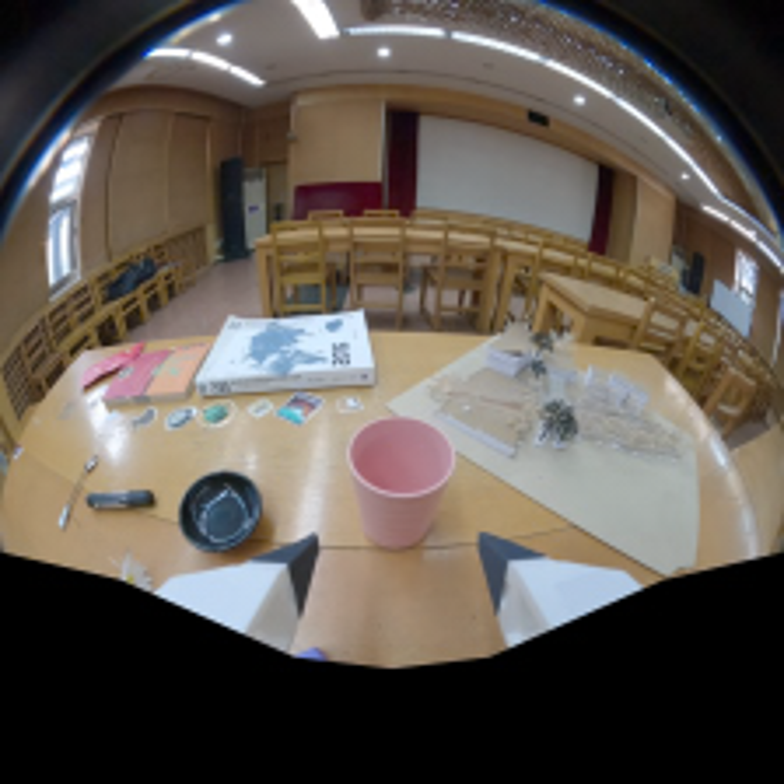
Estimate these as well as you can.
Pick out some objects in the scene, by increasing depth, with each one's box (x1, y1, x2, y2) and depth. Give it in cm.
1. black bowl: [178, 472, 262, 553], 26.2 cm
2. pink cup: [346, 416, 455, 550], 27.4 cm
3. small sticker: [164, 406, 200, 430], 37.8 cm
4. small sticker: [200, 399, 234, 427], 39.7 cm
5. small sticker: [248, 399, 273, 420], 40.8 cm
6. small sticker: [276, 392, 322, 427], 41.4 cm
7. small sticker: [336, 396, 364, 413], 42.5 cm
8. pink orange notebook: [144, 343, 210, 402], 44.7 cm
9. white book: [196, 312, 374, 396], 47.1 cm
10. wooden chair: [273, 220, 336, 315], 193.8 cm
11. wooden chair: [420, 228, 497, 329], 212.7 cm
12. wooden chair: [350, 217, 406, 329], 216.8 cm
13. white projector screen: [416, 116, 598, 242], 469.9 cm

